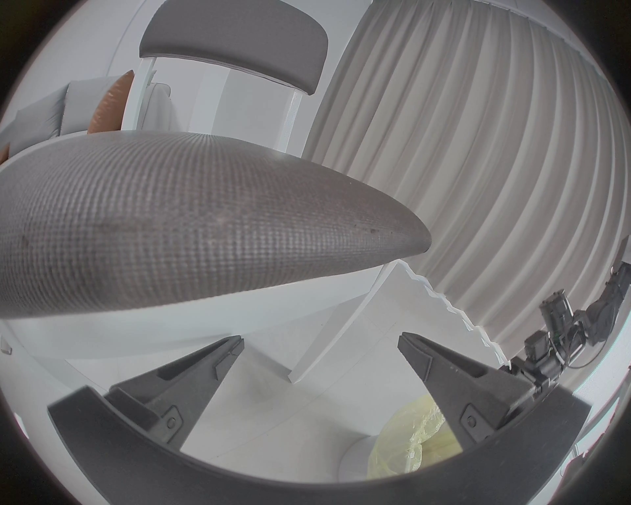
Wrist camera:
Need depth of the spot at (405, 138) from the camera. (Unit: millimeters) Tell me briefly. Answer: It's about 1096 millimetres away.
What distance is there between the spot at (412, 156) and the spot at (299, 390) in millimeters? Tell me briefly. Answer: Approximately 1482 millimetres.
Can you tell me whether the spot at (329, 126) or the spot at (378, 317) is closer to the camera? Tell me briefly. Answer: The spot at (378, 317) is in front.
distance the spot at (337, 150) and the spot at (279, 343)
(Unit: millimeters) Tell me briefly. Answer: Approximately 1738 millimetres.
